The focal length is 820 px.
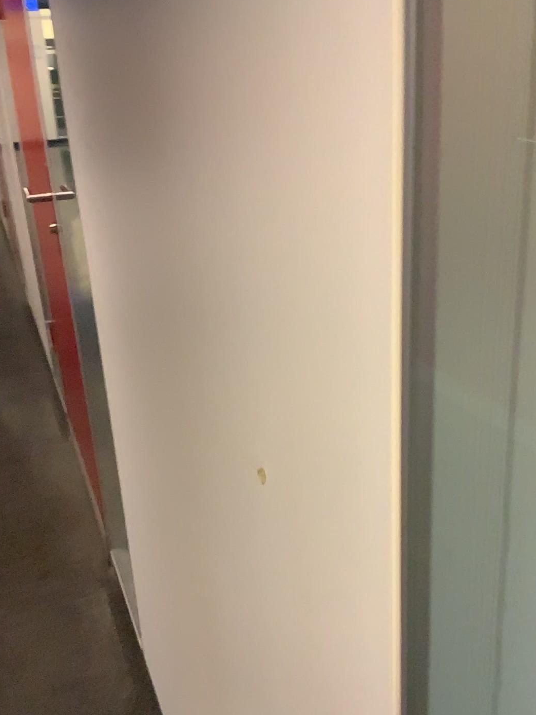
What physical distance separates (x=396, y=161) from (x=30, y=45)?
1.75m

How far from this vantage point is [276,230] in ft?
1.68

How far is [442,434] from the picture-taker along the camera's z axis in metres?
0.38

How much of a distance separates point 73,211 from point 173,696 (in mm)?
1252

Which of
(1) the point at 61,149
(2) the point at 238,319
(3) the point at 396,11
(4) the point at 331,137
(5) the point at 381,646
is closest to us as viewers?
(3) the point at 396,11

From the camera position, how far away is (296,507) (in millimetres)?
571

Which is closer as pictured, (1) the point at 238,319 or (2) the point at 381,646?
(2) the point at 381,646

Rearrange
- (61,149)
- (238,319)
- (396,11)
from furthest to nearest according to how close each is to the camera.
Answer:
1. (61,149)
2. (238,319)
3. (396,11)

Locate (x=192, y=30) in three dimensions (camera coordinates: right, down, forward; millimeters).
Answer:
(-56, -242, 623)

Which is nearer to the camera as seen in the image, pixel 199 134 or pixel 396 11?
pixel 396 11

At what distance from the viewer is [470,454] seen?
40cm

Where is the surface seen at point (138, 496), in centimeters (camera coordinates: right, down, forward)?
(-21, 23, 133)

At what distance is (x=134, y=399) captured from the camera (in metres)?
1.26

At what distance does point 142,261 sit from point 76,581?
159 centimetres

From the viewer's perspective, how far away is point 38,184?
203 centimetres

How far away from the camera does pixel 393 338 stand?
382 millimetres

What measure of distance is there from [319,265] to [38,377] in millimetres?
3634

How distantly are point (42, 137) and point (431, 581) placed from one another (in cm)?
178

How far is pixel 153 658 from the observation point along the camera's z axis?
158 cm

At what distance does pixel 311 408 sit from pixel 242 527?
259mm

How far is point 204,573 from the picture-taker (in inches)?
37.1

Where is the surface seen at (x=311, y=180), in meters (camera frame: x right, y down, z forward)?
(0.02, -0.09, 0.45)

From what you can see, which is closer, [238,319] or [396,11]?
[396,11]
